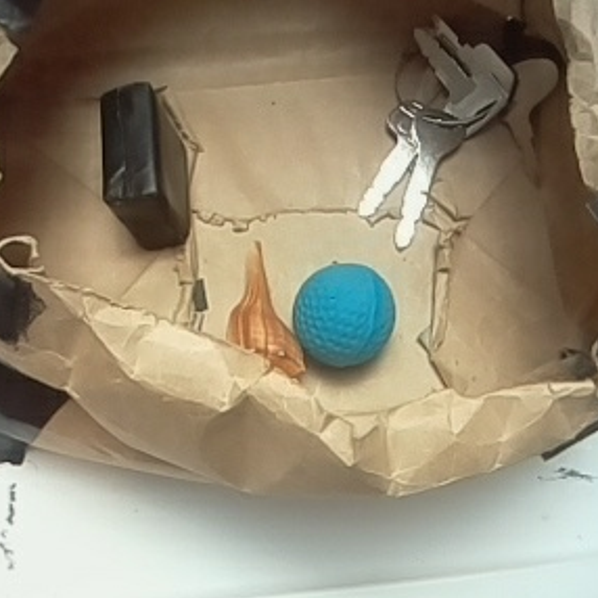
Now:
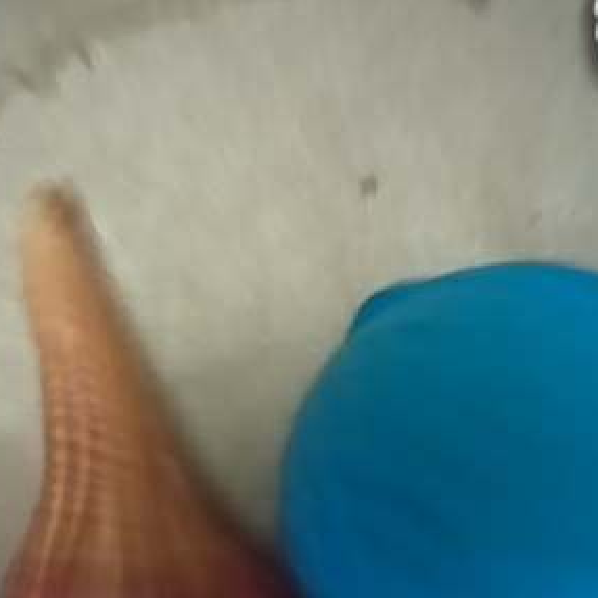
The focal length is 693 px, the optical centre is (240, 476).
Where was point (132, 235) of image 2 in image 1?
[268, 257]
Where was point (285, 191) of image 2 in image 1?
[306, 257]
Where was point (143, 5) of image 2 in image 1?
[284, 209]
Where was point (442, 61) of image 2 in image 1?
[350, 238]
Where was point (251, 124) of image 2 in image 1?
[302, 241]
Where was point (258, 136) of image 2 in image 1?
[302, 244]
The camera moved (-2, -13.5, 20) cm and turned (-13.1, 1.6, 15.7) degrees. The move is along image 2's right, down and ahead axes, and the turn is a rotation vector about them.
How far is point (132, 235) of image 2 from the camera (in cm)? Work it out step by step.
In image 1: (268, 257)
Lens distortion: small
Without the rotation = (268, 257) rotated by (13.1, -1.6, -15.7) degrees = (161, 71)
Shift in y = 71 − 235 = -164 px
Pixels from centre = 71 − 476 = -405 px
Depth = (focal length × move down − pixels from centre × move ahead) / shift = (693 × (-13.5) − (-405) × 20) / (-164) = (-9355.5 − (-8100)) / (-164) = -1255.5 / (-164) = 7.7 cm
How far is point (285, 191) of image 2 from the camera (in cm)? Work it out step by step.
In image 1: (306, 257)
Lens distortion: small
Without the rotation = (306, 257) rotated by (13.1, -1.6, -15.7) degrees = (201, 59)
Shift in y = 59 − 191 = -132 px
Pixels from centre = 59 − 476 = -417 px
Depth = (focal length × move down − pixels from centre × move ahead) / shift = (693 × (-13.5) − (-417) × 20) / (-132) = (-9355.5 − (-8340)) / (-132) = -1015.5 / (-132) = 7.7 cm
